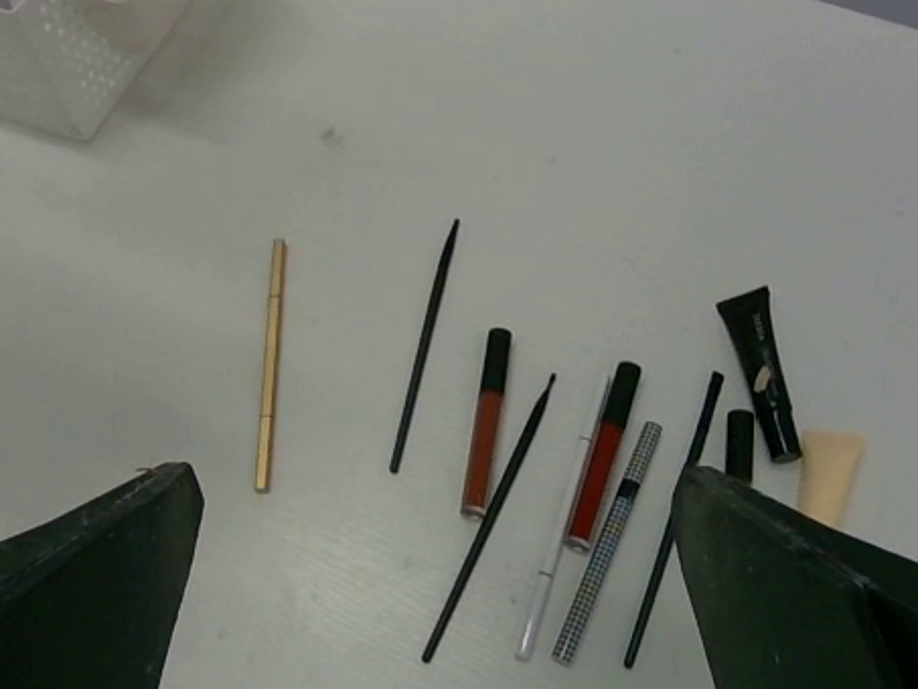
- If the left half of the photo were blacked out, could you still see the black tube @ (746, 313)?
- yes
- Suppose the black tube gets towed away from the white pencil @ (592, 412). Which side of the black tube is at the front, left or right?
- right
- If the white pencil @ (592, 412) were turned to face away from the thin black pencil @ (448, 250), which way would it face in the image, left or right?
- right
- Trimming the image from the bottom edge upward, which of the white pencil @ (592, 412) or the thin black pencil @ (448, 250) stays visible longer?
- the thin black pencil
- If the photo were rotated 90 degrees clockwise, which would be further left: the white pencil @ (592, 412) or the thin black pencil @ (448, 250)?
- the white pencil
